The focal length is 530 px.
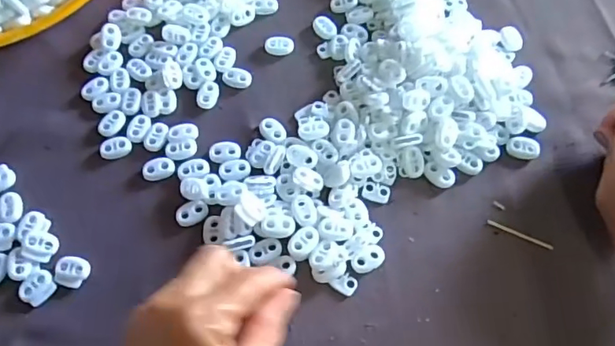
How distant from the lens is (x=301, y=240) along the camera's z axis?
0.342m

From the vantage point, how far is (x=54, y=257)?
34.5 cm

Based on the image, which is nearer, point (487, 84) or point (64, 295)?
point (64, 295)

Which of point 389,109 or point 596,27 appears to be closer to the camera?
point 389,109

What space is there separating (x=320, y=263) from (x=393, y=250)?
5.2 cm

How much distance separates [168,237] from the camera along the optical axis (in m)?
0.353

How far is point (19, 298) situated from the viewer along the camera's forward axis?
1.089 feet

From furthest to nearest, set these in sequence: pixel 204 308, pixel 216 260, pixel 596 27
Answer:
pixel 596 27 → pixel 216 260 → pixel 204 308

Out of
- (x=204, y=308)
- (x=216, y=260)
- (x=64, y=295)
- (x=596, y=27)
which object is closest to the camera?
(x=204, y=308)

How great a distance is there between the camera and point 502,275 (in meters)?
0.349

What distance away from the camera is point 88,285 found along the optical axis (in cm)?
33.8

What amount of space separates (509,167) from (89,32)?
1.118 feet

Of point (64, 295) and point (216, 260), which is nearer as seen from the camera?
point (216, 260)

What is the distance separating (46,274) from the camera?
339mm

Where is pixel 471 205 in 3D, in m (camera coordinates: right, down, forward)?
(0.112, 0.022, 0.368)

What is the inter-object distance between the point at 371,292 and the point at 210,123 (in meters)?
0.167

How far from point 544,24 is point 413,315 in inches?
10.39

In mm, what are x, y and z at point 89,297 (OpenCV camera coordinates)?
(-140, 80, 336)

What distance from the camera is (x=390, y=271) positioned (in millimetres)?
347

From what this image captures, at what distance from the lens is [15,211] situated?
0.357 meters

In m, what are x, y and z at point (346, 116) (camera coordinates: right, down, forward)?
(0.028, -0.042, 0.388)

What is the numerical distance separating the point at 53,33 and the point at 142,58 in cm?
7.6

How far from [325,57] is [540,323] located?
0.241m
